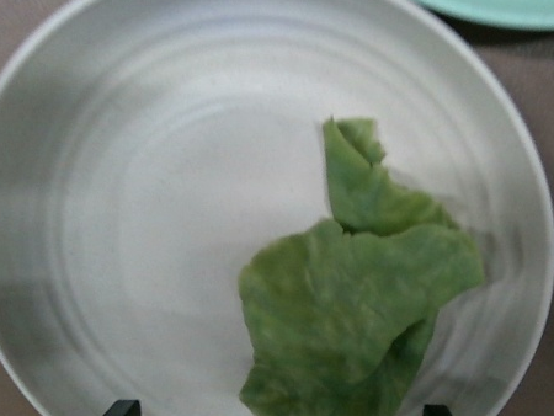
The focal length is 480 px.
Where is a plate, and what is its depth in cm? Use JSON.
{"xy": [145, 143], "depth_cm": 16.9}
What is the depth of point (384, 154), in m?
0.164
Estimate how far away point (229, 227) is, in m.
0.178
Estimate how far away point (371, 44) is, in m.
0.146
